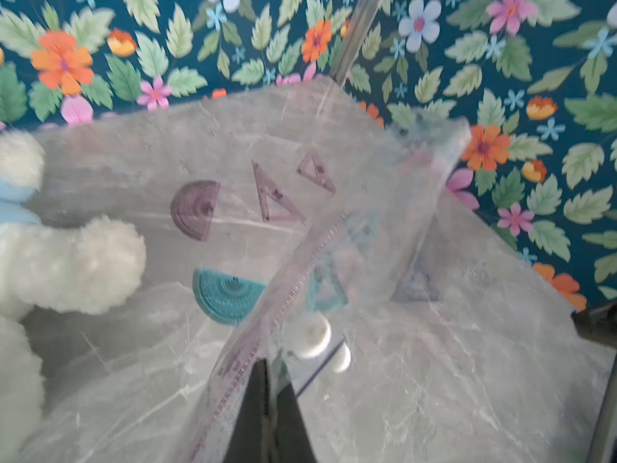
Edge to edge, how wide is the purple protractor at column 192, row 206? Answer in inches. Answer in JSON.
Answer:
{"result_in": 2.3}
